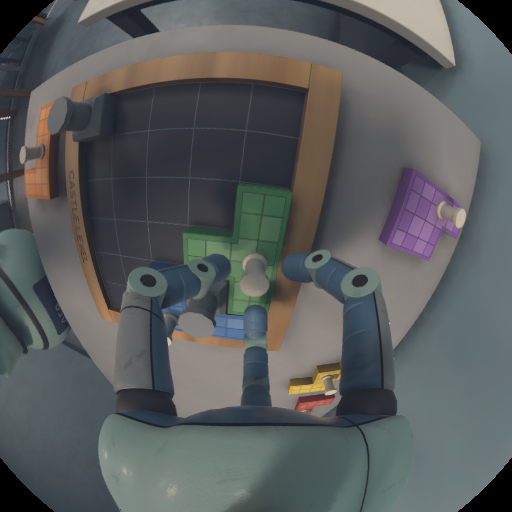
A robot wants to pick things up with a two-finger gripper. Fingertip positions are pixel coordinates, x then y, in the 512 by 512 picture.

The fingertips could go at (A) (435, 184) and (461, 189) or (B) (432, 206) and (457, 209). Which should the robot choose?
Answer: B

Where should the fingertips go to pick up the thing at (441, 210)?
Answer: [[439, 229], [450, 192]]

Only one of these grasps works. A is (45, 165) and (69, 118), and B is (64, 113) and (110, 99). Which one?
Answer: B

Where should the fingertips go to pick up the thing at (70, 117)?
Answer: [[80, 146], [90, 88]]

